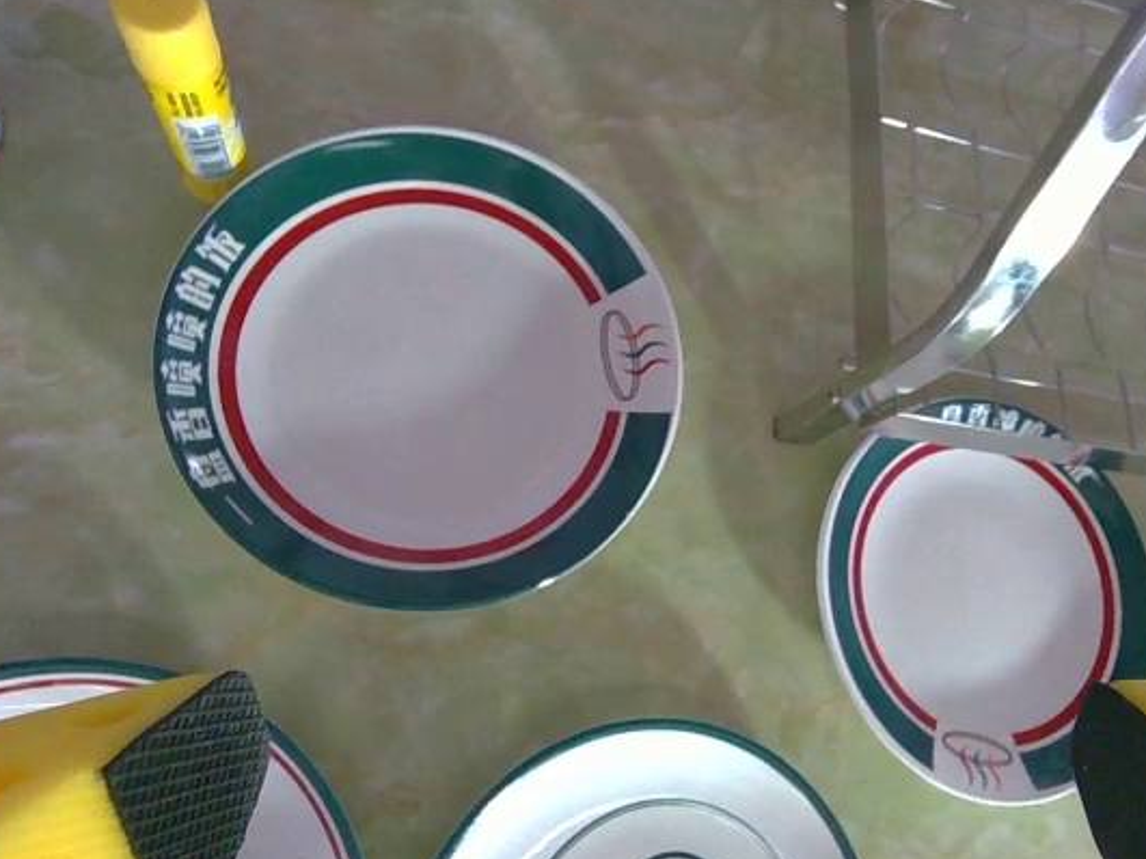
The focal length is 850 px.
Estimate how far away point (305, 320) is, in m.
0.34
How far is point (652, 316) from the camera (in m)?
0.37
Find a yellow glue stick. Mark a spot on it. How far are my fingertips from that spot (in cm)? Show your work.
Where the fingertips would meet: at (670, 668), depth: about 9.5 cm
Yellow glue stick: at (178, 67), depth: about 26.7 cm
Ahead = object depth - fingertip depth = 26.7 - 9.5 = 17.2 cm
Right of the fingertips: about -15.5 cm
Down from the fingertips: about -13.6 cm
Total distance = sqrt(ahead^2 + right^2 + down^2) = sqrt(17.2^2 + (-15.5)^2 + (-13.6)^2) = 26.9 cm
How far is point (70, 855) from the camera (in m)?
0.07
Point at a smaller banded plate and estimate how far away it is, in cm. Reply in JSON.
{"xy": [985, 609], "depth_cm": 39.5}
